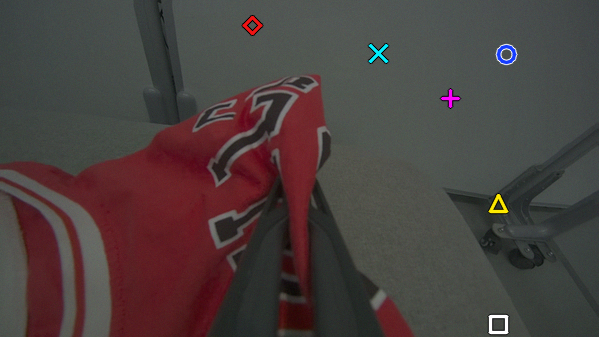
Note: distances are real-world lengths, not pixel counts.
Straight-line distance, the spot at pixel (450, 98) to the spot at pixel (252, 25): 0.452 m.
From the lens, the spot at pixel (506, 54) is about 0.436 m away.
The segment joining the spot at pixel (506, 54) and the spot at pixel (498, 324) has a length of 0.509 m.
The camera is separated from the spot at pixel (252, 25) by 0.398 m.
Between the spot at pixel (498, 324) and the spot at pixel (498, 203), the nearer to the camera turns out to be the spot at pixel (498, 324).
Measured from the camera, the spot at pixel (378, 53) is 0.439 m away.
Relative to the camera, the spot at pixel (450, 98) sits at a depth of 0.511 m.
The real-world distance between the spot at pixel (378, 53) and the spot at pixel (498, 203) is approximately 0.621 m.
